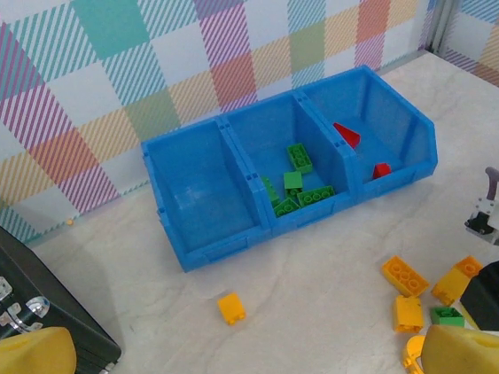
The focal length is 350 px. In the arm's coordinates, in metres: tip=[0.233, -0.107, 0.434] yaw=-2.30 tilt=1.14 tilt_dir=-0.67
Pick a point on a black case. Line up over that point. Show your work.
Black case: pixel (15, 297)
Going straight down, the gripper lands: below the picture
Offset right in the picture ≈ -0.261 m
Offset up in the picture ≈ 0.123 m
Picture right, in the arm's axes = (cos(yaw), sin(yaw)) = (cos(-2.30), sin(-2.30)) = (-0.666, -0.746)
Picture up, in the arm's axes = (-sin(yaw), cos(yaw)) = (0.746, -0.666)
Move = offset right · picture right + offset up · picture up = -0.261 · (-0.666, -0.746) + 0.123 · (0.746, -0.666) = (0.266, 0.113) m
New position = tip + move = (0.233, -0.107) + (0.266, 0.113) = (0.499, 0.006) m
Distance to move = √(0.266² + 0.113²) = 0.289 m
Already lined up (within 0.02 m)? 0.289 ≥ 0.02, so no
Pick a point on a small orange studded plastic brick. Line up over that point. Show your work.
Small orange studded plastic brick: pixel (230, 305)
Going straight down, the gripper lands: below the picture
Offset right in the picture ≈ -0.074 m
Offset up in the picture ≈ 0.188 m
Picture right, in the arm's axes = (cos(yaw), sin(yaw)) = (cos(-2.30), sin(-2.30)) = (-0.666, -0.746)
Picture up, in the arm's axes = (-sin(yaw), cos(yaw)) = (0.746, -0.666)
Move = offset right · picture right + offset up · picture up = -0.074 · (-0.666, -0.746) + 0.188 · (0.746, -0.666) = (0.190, -0.070) m
New position = tip + move = (0.233, -0.107) + (0.190, -0.070) = (0.423, -0.177) m
Distance to move = √(0.190² + (-0.070)²) = 0.202 m
Already lined up (within 0.02 m)? 0.202 ≥ 0.02, so no
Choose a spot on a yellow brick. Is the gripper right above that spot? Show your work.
Yellow brick: pixel (407, 309)
Going straight down, the gripper lands: below the picture
Offset right in the picture ≈ 0.172 m
Offset up in the picture ≈ 0.162 m
Picture right, in the arm's axes = (cos(yaw), sin(yaw)) = (cos(-2.30), sin(-2.30)) = (-0.666, -0.746)
Picture up, in the arm's axes = (-sin(yaw), cos(yaw)) = (0.746, -0.666)
Move = offset right · picture right + offset up · picture up = 0.172 · (-0.666, -0.746) + 0.162 · (0.746, -0.666) = (0.006, -0.236) m
New position = tip + move = (0.233, -0.107) + (0.006, -0.236) = (0.239, -0.343) m
Distance to move = √(0.006² + (-0.236)²) = 0.236 m
Lined up (within 0.02 m)? 0.236 ≥ 0.02, so no
